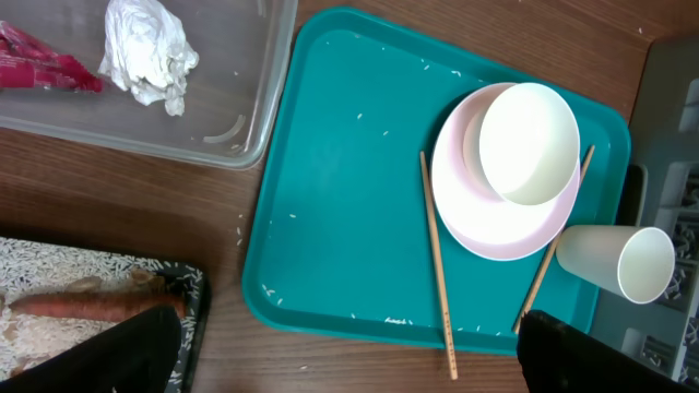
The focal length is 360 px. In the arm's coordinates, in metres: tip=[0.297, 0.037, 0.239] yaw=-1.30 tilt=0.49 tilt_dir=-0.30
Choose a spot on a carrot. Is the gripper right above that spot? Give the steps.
Carrot: at (89, 302)
Spot straight below the gripper: (277, 220)
Gap right in the picture ≈ -0.151 m
Gap up in the picture ≈ -0.063 m
Picture right, in the arm's axes = (cos(yaw), sin(yaw)) = (cos(-1.30), sin(-1.30)) = (0.267, -0.964)
Picture up, in the arm's axes = (-sin(yaw), cos(yaw)) = (0.964, 0.267)
Move = gap right * picture right + gap up * picture up = -0.151 * (0.267, -0.964) + (-0.063) * (0.964, 0.267) = (-0.101, 0.129) m
Target = tip + move = (0.297, 0.037) + (-0.101, 0.129) = (0.196, 0.166) m
Distance to move = sqrt((-0.101)^2 + 0.129^2) = 0.164 m
Lined up (within 0.02 m)? 0.164 >= 0.02, so no
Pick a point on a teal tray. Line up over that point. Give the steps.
Teal tray: at (340, 186)
Spot straight below the gripper: (277, 220)
Gap right in the picture ≈ 0.061 m
Gap up in the picture ≈ 0.032 m
Picture right, in the arm's axes = (cos(yaw), sin(yaw)) = (cos(-1.30), sin(-1.30)) = (0.267, -0.964)
Picture up, in the arm's axes = (-sin(yaw), cos(yaw)) = (0.964, 0.267)
Move = gap right * picture right + gap up * picture up = 0.061 * (0.267, -0.964) + 0.032 * (0.964, 0.267) = (0.047, -0.050) m
Target = tip + move = (0.297, 0.037) + (0.047, -0.050) = (0.344, -0.013) m
Distance to move = sqrt(0.047^2 + (-0.050)^2) = 0.069 m
Lined up before moving (within 0.02 m)? 0.069 >= 0.02, so no
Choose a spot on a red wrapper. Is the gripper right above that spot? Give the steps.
Red wrapper: at (38, 59)
Spot straight below the gripper: (277, 220)
Gap right in the picture ≈ -0.165 m
Gap up in the picture ≈ 0.120 m
Picture right, in the arm's axes = (cos(yaw), sin(yaw)) = (cos(-1.30), sin(-1.30)) = (0.267, -0.964)
Picture up, in the arm's axes = (-sin(yaw), cos(yaw)) = (0.964, 0.267)
Move = gap right * picture right + gap up * picture up = -0.165 * (0.267, -0.964) + 0.120 * (0.964, 0.267) = (0.072, 0.191) m
Target = tip + move = (0.297, 0.037) + (0.072, 0.191) = (0.369, 0.228) m
Distance to move = sqrt(0.072^2 + 0.191^2) = 0.204 m
Lined up (within 0.02 m)? 0.204 >= 0.02, so no
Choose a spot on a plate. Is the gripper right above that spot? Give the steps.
Plate: at (481, 223)
Spot straight below the gripper: (277, 220)
Gap right in the picture ≈ 0.217 m
Gap up in the picture ≈ -0.007 m
Picture right, in the arm's axes = (cos(yaw), sin(yaw)) = (cos(-1.30), sin(-1.30)) = (0.267, -0.964)
Picture up, in the arm's axes = (-sin(yaw), cos(yaw)) = (0.964, 0.267)
Move = gap right * picture right + gap up * picture up = 0.217 * (0.267, -0.964) + (-0.007) * (0.964, 0.267) = (0.051, -0.211) m
Target = tip + move = (0.297, 0.037) + (0.051, -0.211) = (0.348, -0.174) m
Distance to move = sqrt(0.051^2 + (-0.211)^2) = 0.217 m
Lined up (within 0.02 m)? 0.217 >= 0.02, so no
